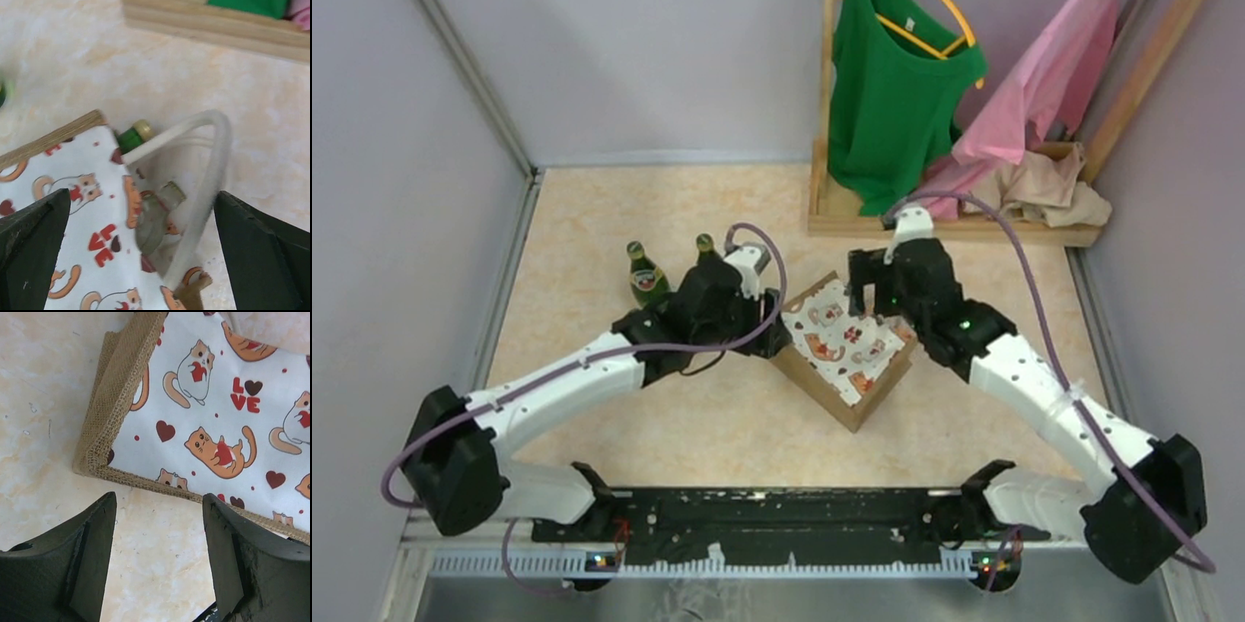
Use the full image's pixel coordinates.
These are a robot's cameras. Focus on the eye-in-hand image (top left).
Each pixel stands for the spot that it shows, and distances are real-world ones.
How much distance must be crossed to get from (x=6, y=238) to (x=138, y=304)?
140 millimetres

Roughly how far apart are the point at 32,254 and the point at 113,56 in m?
0.32

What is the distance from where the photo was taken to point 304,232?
0.283ft

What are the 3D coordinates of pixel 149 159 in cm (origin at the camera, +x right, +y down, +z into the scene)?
(-0.7, 0.6, 33.7)

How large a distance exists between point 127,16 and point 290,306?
37.0 centimetres

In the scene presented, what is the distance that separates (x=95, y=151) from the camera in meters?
0.23

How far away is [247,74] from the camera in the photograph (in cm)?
35.1

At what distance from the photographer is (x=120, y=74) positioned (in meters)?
0.36

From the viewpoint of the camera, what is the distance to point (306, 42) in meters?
0.31

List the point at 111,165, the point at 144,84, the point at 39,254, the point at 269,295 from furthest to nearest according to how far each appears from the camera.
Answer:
the point at 144,84, the point at 111,165, the point at 39,254, the point at 269,295

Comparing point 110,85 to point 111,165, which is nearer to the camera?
point 111,165

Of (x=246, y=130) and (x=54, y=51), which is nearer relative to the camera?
(x=246, y=130)

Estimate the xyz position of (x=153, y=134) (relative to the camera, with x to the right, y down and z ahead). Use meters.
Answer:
(-0.003, -0.024, 0.311)

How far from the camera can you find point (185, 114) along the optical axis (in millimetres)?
346

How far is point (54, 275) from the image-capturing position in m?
0.21

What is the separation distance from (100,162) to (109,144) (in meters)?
0.02

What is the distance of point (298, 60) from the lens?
1.127ft
